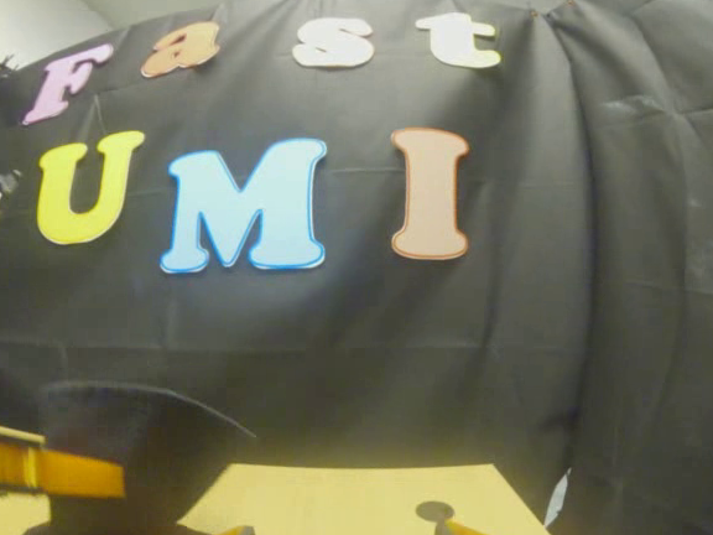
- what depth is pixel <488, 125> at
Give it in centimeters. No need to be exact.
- Depth: 81 centimeters.
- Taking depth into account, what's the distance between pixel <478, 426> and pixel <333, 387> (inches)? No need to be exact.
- 13 inches or so.
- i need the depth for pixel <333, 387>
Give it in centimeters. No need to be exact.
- 73 centimeters or so.
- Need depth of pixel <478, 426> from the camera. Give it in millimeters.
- Approximately 726 millimeters.
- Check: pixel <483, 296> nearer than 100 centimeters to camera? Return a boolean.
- True
